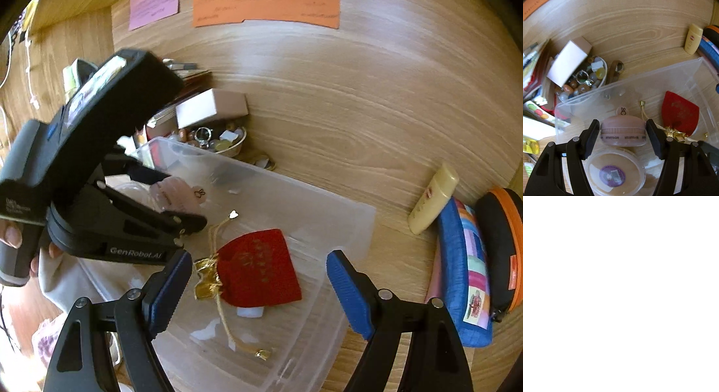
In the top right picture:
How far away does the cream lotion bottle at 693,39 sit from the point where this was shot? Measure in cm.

16.4 centimetres.

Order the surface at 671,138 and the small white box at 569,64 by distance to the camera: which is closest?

The surface at 671,138.

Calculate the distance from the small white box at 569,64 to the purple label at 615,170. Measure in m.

0.141 metres.

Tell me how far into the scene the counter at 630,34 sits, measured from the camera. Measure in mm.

167 millimetres.

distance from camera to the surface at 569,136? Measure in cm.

16.2 centimetres.

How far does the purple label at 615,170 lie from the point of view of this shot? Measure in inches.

2.9 inches.

